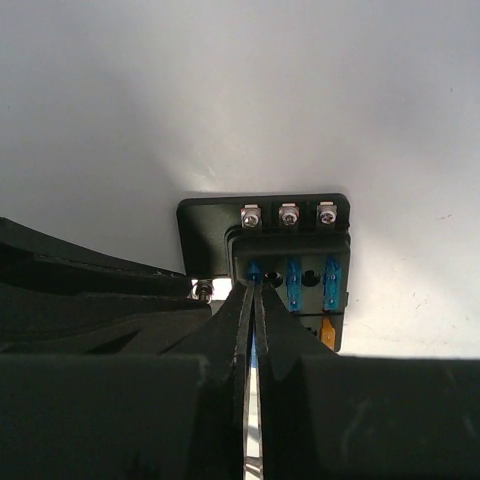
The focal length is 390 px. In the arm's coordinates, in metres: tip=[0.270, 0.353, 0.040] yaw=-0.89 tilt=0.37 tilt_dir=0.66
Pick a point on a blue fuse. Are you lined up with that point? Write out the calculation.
Blue fuse: pixel (332, 270)
Spot straight below the gripper: (247, 256)
Offset right in the image ≈ 0.032 m
Offset up in the image ≈ 0.008 m, after correcting for the viewing angle (in raw pixels, the point is below the landing spot)
Image right, in the arm's axes = (cos(yaw), sin(yaw)) = (cos(-0.89), sin(-0.89)) = (0.629, -0.777)
Image up, in the arm's axes = (-sin(yaw), cos(yaw)) = (0.777, 0.629)
Move = offset right · image right + offset up · image up = 0.032 · (0.629, -0.777) + 0.008 · (0.777, 0.629) = (0.026, -0.020) m
Goal = tip + move = (0.270, 0.353) + (0.026, -0.020) = (0.296, 0.333) m
Distance to move = √(0.026² + (-0.020)²) = 0.033 m
Lined up (within 0.02 m)? 0.033 ≥ 0.02, so no
